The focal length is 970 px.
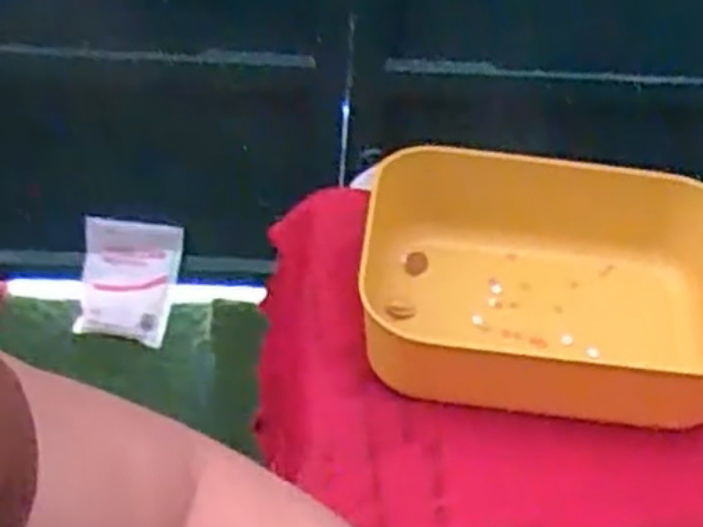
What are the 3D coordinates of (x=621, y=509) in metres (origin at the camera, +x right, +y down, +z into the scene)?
(0.123, 0.112, 0.438)

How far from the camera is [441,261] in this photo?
0.555 m

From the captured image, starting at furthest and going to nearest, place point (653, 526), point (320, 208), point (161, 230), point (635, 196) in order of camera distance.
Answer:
1. point (161, 230)
2. point (320, 208)
3. point (635, 196)
4. point (653, 526)

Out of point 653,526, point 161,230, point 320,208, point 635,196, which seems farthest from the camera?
point 161,230

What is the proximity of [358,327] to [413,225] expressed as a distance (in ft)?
0.280

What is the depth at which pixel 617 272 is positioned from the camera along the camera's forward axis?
1.814 feet

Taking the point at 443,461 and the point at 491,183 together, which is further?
the point at 491,183

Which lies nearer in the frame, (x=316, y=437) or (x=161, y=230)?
(x=316, y=437)

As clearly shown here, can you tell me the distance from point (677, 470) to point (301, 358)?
0.645 ft

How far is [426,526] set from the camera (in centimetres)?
43.1

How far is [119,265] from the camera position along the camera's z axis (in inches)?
65.05

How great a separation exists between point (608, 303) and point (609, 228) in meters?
0.043

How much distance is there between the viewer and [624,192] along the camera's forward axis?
524 mm

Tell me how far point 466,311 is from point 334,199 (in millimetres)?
111

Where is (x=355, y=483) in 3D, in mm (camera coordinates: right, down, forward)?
(2, 102, 452)

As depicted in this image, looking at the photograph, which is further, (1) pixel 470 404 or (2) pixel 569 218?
(2) pixel 569 218

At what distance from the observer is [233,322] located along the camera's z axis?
166.9 cm

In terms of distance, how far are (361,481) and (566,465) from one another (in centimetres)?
9.6

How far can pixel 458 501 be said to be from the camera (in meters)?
0.437

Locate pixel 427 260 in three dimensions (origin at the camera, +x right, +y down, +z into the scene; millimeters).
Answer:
(43, -2, 546)

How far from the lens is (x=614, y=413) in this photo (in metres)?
0.464

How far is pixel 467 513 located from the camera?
0.434 m

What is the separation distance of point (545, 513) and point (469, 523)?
1.36 inches
